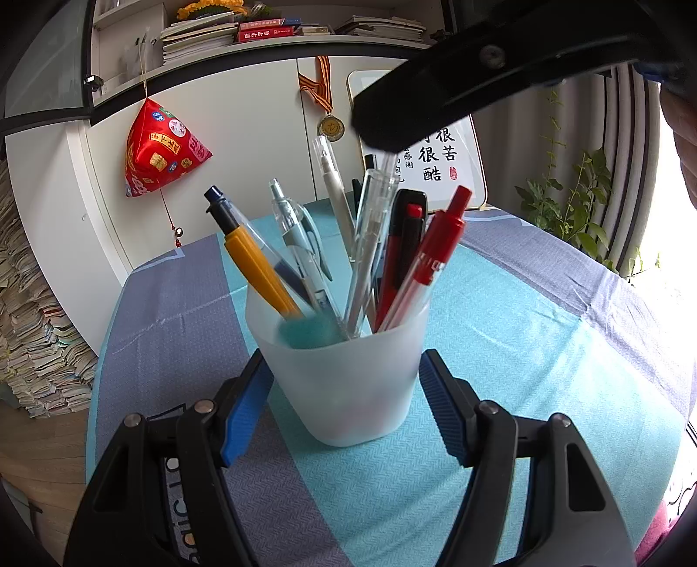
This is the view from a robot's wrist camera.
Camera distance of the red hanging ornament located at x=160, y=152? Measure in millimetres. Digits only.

328

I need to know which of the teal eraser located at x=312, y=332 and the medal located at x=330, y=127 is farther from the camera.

medal

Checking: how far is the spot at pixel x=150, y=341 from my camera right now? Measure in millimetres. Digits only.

204

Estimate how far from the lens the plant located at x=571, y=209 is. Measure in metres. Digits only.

0.427

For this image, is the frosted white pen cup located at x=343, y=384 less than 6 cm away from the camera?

No.

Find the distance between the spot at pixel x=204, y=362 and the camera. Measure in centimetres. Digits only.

18.5

